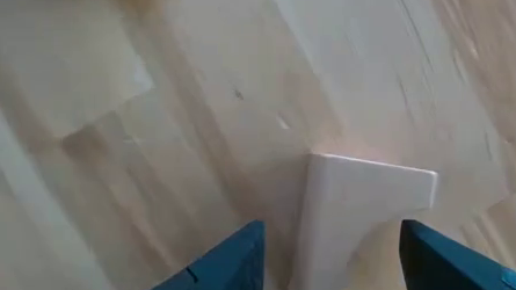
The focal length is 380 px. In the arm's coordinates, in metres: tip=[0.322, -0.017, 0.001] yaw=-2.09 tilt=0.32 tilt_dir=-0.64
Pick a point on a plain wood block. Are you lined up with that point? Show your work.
Plain wood block: at (370, 195)
Where the gripper would land: (334, 229)
Offset right in the picture ≈ 0.011 m
Offset up in the picture ≈ 0.011 m
Picture right, in the arm's axes = (cos(yaw), sin(yaw)) = (cos(-2.09), sin(-2.09)) = (-0.496, -0.868)
Picture up, in the arm's axes = (-sin(yaw), cos(yaw)) = (0.868, -0.496)
Move = offset right × picture right + offset up × picture up = 0.011 × (-0.496, -0.868) + 0.011 × (0.868, -0.496) = (0.004, -0.015) m
Goal = tip + move = (0.322, -0.017) + (0.004, -0.015) = (0.326, -0.032) m
Length of the move = √(0.004² + (-0.015)²) = 0.016 m
Lined up (within 0.02 m)? 0.016 < 0.02, so yes
